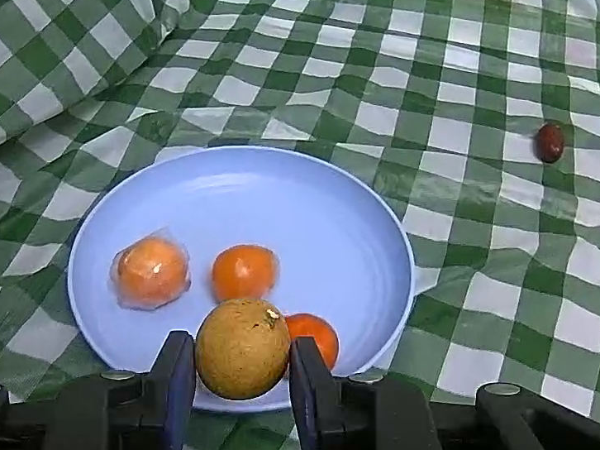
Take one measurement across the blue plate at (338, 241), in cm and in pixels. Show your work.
Physical size ~ 20.2 cm
Opposite edges: (70, 256), (413, 263)
Size in pixels = sqrt((413 - 70)**2 + (263 - 256)**2) = 343 px
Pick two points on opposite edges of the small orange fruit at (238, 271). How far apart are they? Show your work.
Physical size ~ 3.7 cm
Opposite edges: (212, 274), (277, 269)
Size in pixels = sqrt((277 - 212)**2 + (274 - 269)**2) = 65 px
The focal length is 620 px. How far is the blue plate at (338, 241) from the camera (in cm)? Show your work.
Distance from the camera = focal length * physical size / size in pixels = 620 * 20.2 / 343 = 36.5 cm
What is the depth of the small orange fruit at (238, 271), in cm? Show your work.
Distance from the camera = focal length * physical size / size in pixels = 620 * 3.7 / 65 = 35.3 cm
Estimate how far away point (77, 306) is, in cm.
32.7
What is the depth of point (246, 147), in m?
0.425
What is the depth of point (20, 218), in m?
0.406
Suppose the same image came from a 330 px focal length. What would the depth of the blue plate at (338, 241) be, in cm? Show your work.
Distance from the camera = focal length * physical size / size in pixels = 330 * 20.2 / 343 = 19.4 cm
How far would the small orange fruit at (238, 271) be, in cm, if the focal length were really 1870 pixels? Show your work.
Distance from the camera = focal length * physical size / size in pixels = 1870 * 3.7 / 65 = 106.4 cm
